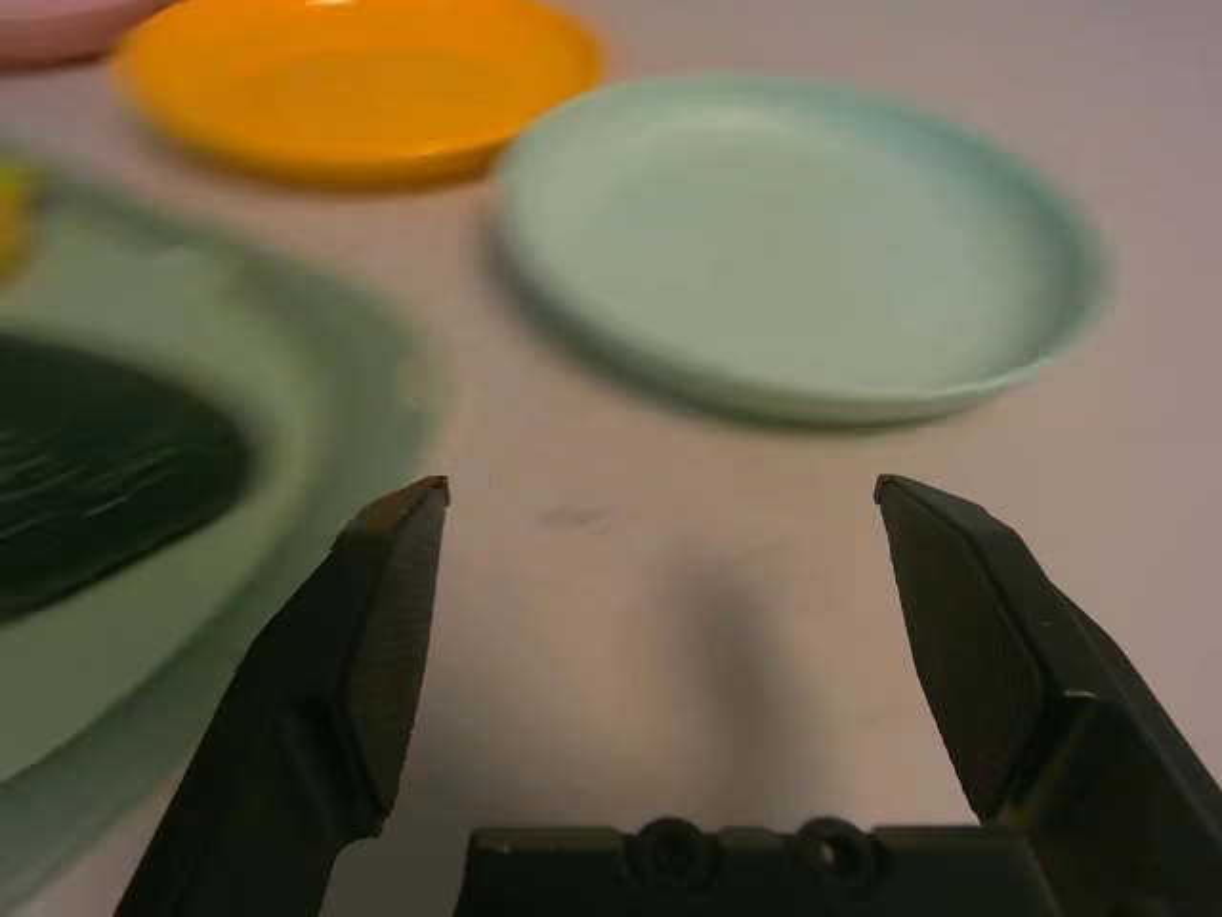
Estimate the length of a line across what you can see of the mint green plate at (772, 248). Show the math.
Actual size ≈ 18.2 cm
Edge pixels: (504, 238), (1097, 262)
Size in the image = √((1097 − 504)² + (262 − 238)²) = 593 px
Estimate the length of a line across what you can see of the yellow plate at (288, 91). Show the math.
Actual size ≈ 16.8 cm
Edge pixels: (132, 91), (577, 91)
Size in the image = 577 − 132 = 445 px
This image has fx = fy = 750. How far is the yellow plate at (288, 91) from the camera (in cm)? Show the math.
Distance = focal length × actual size ÷ size in the image = 750 × 16.8 ÷ 445 = 28.3 cm
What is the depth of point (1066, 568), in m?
0.187
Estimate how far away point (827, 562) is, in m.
0.185
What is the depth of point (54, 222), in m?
0.243
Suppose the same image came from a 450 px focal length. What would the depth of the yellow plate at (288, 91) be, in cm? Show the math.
Distance = focal length × actual size ÷ size in the image = 450 × 16.8 ÷ 445 = 17.0 cm
